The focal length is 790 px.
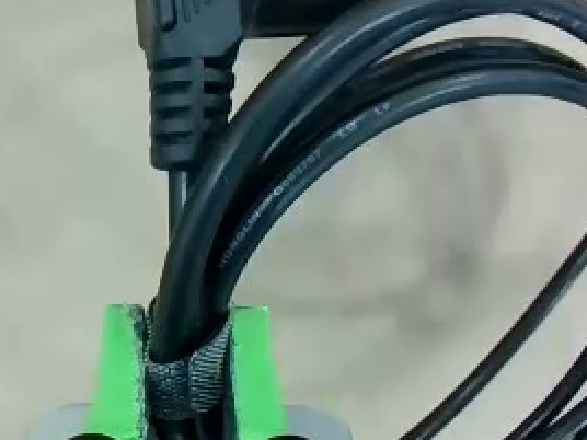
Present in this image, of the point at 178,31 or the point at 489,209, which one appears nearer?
the point at 178,31

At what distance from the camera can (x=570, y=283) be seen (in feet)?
0.795

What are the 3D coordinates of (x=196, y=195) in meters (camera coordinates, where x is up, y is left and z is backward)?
(0.004, 0.016, -0.131)

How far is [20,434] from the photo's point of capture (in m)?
0.235

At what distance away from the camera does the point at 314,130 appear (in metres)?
0.135

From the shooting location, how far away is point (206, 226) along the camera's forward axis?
5.15 inches

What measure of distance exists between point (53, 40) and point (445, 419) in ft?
0.525

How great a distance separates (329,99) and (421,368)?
0.144 meters

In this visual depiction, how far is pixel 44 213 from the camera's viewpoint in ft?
0.708

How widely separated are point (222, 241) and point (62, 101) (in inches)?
3.74

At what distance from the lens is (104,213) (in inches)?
8.62

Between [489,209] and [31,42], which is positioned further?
[489,209]

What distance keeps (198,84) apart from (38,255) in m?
0.108

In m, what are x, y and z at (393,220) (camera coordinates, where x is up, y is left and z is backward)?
(0.000, -0.030, -0.236)

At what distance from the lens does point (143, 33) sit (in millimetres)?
136

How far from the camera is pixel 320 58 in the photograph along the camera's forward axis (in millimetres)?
128

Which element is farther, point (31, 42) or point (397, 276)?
point (397, 276)
